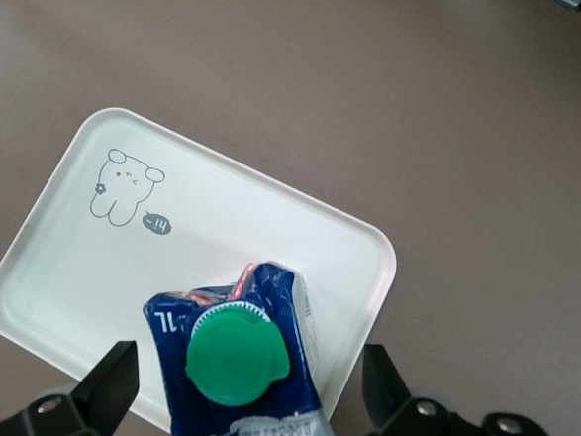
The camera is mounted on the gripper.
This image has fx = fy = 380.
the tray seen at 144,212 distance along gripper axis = 18.8 centimetres
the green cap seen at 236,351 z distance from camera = 12.7 centimetres
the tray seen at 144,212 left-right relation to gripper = Left
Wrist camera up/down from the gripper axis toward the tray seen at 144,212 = Up
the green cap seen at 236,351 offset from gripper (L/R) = 0.4 centimetres to the left
